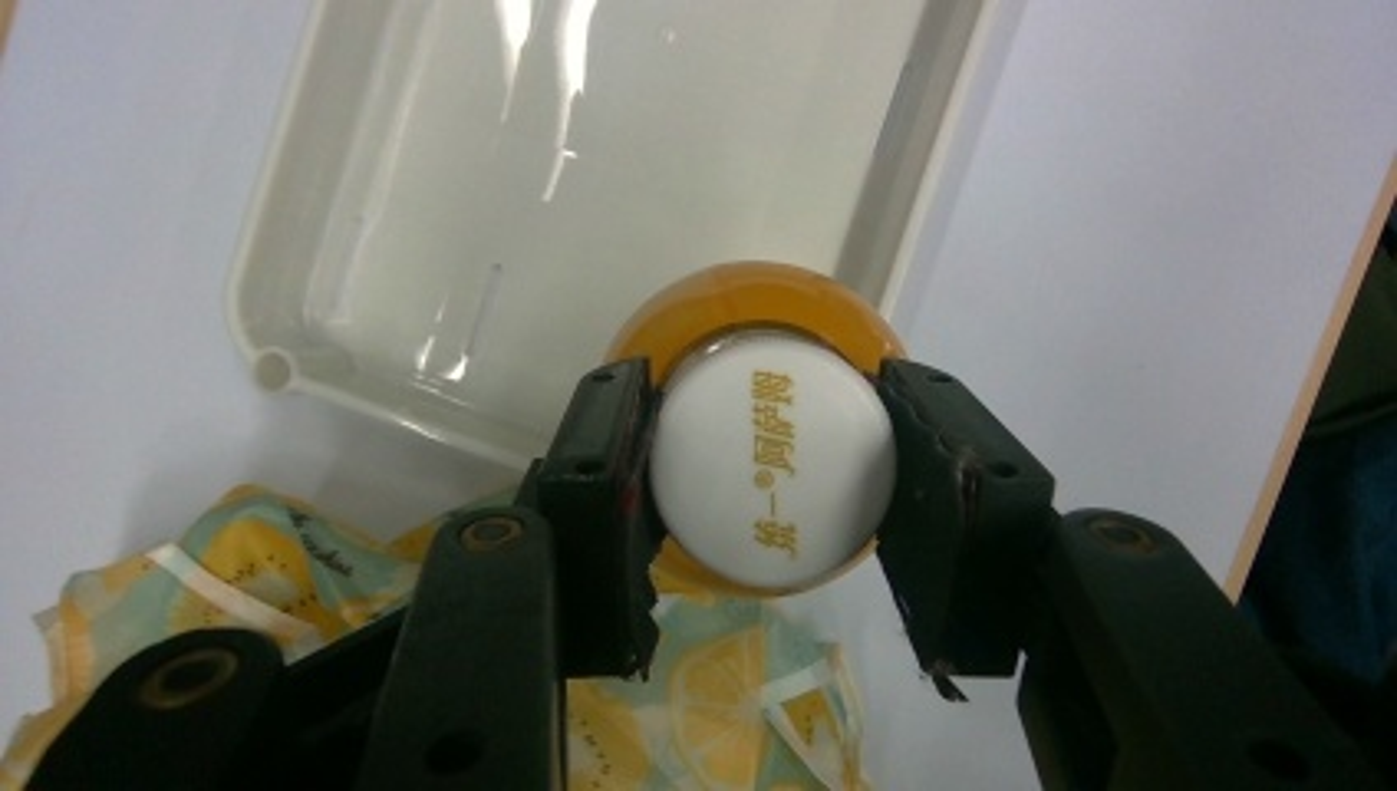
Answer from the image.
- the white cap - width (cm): 3.1
